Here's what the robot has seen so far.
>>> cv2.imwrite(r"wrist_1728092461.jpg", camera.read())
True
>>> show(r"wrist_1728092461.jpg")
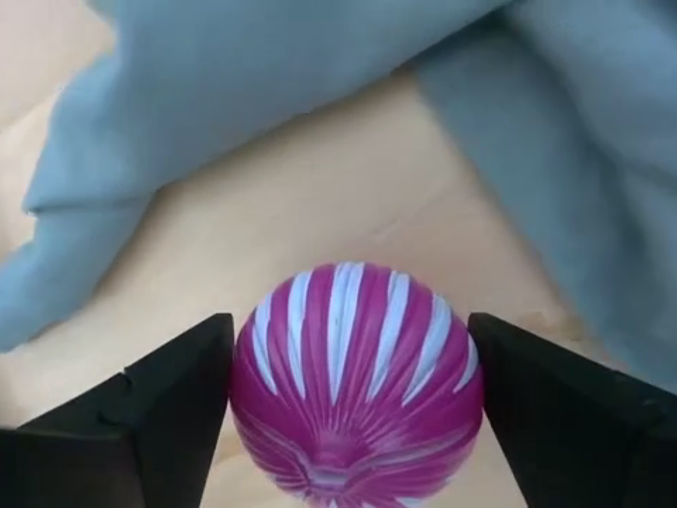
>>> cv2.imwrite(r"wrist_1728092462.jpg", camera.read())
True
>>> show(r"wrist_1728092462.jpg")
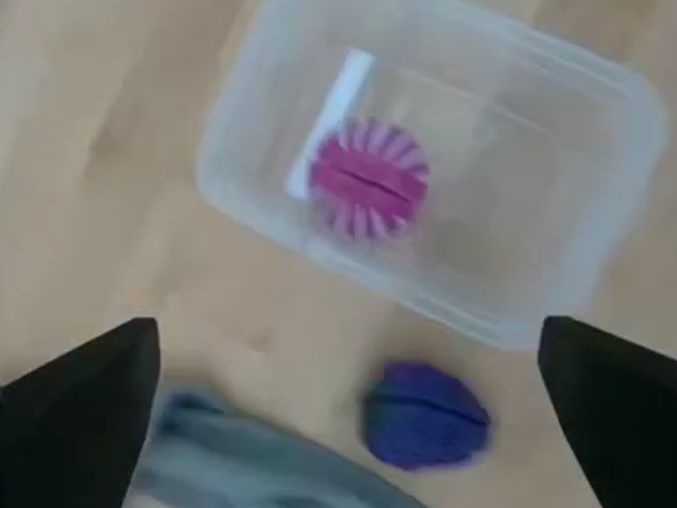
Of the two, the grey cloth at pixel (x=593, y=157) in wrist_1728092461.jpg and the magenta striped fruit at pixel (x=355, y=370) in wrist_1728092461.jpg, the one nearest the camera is the magenta striped fruit.
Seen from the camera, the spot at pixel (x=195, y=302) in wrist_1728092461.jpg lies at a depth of 15.0 centimetres.
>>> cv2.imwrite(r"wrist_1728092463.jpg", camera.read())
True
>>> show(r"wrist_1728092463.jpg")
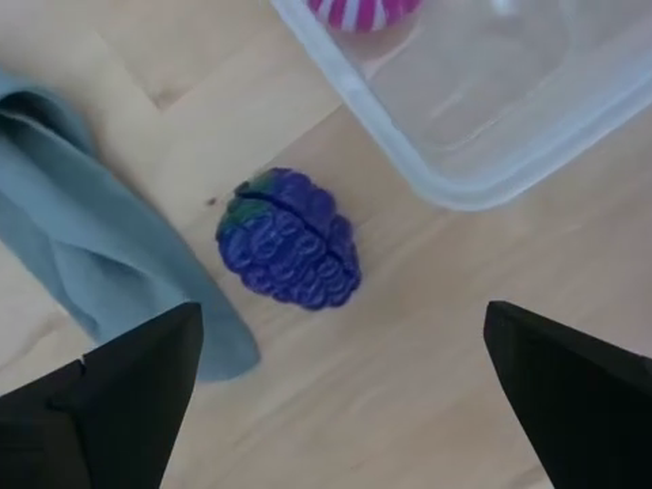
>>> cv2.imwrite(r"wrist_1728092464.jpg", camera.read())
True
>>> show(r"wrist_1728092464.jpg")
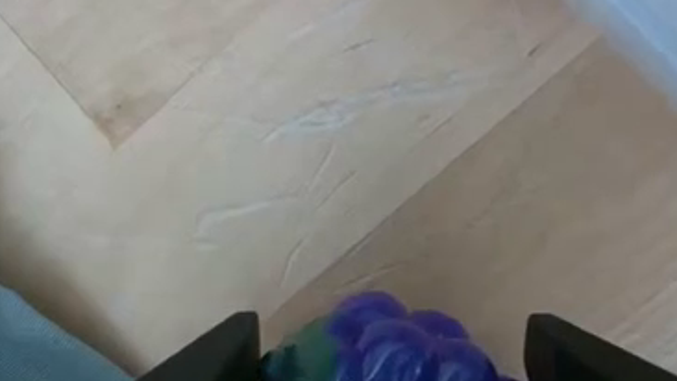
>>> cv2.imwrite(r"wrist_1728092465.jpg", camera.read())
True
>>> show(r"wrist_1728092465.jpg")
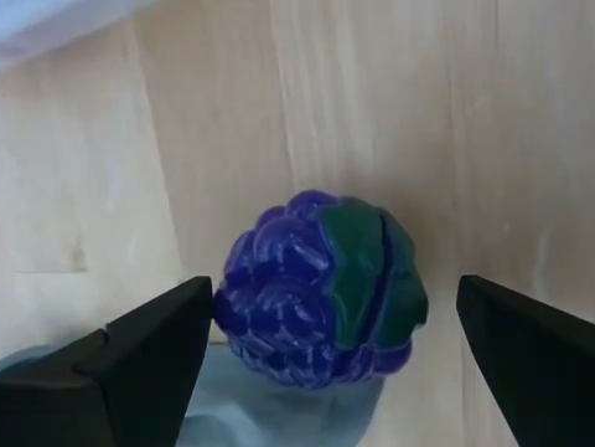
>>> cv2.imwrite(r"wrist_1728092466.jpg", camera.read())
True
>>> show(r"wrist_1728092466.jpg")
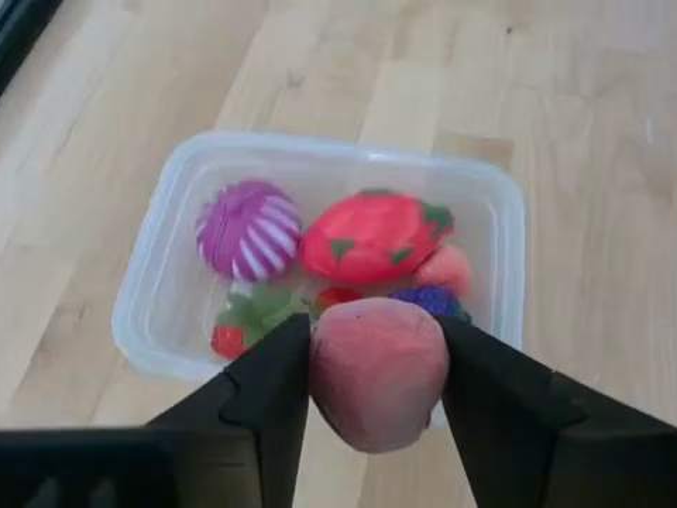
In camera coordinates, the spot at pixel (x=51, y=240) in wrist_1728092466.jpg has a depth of 27.0 centimetres.
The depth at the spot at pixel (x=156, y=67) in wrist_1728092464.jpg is 12.4 centimetres.
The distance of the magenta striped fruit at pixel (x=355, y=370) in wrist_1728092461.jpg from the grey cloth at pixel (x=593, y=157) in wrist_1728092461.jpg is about 7.7 centimetres.
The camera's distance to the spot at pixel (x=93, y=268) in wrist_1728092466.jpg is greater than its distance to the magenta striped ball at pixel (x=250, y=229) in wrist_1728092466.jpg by 4.2 centimetres.
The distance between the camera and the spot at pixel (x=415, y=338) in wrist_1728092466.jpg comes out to 8.7 centimetres.
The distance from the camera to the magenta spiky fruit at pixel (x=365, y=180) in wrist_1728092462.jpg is 27.2 centimetres.
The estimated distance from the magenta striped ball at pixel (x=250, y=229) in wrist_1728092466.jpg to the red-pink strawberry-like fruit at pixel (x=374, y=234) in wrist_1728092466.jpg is 6.0 centimetres.
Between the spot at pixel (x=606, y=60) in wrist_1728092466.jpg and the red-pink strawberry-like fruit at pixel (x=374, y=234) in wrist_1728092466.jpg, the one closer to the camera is the red-pink strawberry-like fruit at pixel (x=374, y=234) in wrist_1728092466.jpg.
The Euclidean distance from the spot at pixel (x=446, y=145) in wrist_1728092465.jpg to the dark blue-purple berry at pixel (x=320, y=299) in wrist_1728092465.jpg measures 5.6 centimetres.
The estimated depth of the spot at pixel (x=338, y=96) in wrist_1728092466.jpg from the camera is 30.2 centimetres.
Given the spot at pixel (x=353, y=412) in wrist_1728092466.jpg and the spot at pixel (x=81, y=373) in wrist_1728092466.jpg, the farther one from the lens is the spot at pixel (x=81, y=373) in wrist_1728092466.jpg.
